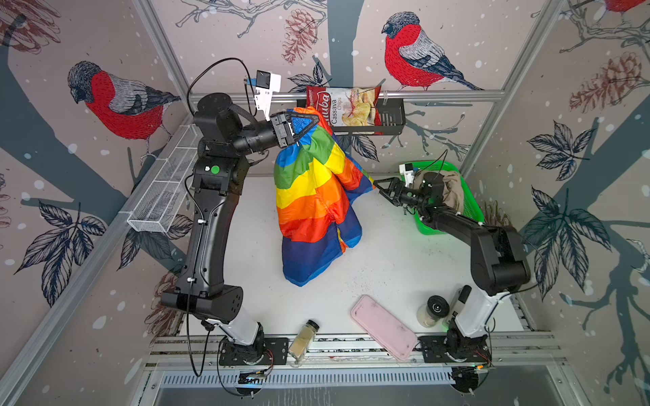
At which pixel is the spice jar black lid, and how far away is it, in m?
(307, 334), 0.751 m
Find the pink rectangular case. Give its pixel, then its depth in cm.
(388, 331), 75.6 cm
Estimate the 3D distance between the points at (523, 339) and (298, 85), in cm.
116.2
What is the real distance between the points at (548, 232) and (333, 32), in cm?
95.7
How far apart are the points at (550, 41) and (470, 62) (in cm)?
22.8
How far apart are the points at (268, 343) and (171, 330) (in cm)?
35.9
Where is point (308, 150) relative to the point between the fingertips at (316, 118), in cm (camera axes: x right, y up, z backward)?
-1.8, -6.7, -1.1
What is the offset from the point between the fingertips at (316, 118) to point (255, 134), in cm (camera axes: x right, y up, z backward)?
-11.7, -4.8, 5.5
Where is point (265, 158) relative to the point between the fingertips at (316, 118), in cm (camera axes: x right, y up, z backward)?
-11.0, -9.0, 1.0
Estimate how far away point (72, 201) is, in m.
0.546
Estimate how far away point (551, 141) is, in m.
0.760
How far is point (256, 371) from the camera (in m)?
0.715
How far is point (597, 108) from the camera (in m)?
0.624
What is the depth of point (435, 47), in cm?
86.8
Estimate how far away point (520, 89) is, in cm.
91.5
